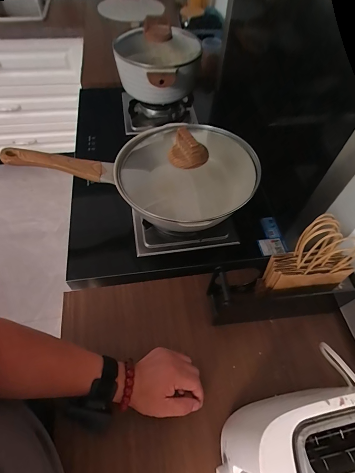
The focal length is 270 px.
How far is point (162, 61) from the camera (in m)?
0.705
